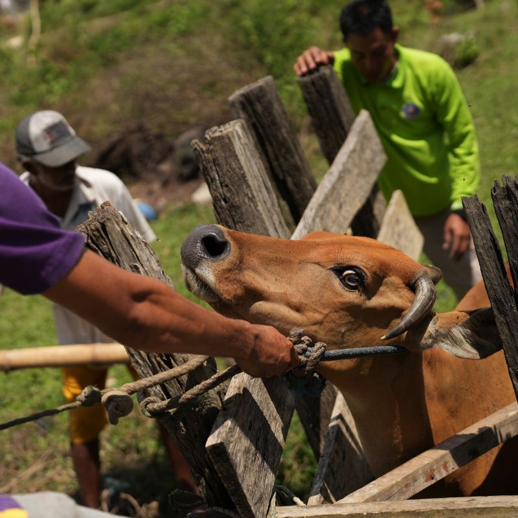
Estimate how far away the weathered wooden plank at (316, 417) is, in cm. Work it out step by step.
Opposite edges: (333, 386), (316, 459)
Real span: about 36.6 cm
Span in the image = sqrt((333 - 316)^2 + (459 - 386)^2) = 75 px
Focal length: about 780 px
Depth = focal length * real span / span in the image = 780 * 36.6 / 75 = 380.6 cm
